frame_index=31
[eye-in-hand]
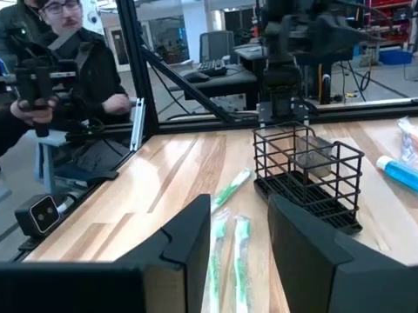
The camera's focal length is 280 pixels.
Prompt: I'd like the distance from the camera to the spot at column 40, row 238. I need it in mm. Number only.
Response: 405

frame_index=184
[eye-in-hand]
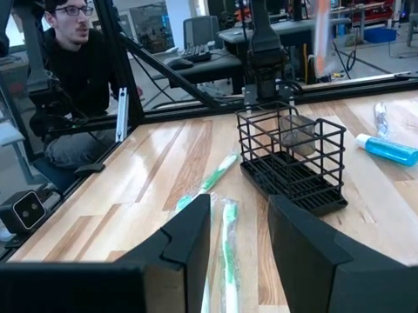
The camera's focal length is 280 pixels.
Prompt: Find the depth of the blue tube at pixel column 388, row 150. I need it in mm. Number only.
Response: 407

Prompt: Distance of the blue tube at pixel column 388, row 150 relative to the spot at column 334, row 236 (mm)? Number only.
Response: 409

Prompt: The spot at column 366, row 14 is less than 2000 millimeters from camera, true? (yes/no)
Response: no

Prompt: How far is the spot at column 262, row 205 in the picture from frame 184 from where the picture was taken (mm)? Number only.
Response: 374

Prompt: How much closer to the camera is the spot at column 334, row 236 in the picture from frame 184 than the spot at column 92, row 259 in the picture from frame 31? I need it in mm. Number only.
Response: 285

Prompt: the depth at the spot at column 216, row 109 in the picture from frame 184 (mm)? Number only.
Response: 749

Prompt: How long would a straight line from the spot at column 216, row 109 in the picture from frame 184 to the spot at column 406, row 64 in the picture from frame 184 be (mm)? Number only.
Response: 4691

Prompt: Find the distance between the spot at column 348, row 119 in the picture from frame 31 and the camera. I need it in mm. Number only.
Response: 695

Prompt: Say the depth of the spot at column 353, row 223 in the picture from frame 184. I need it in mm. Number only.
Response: 313

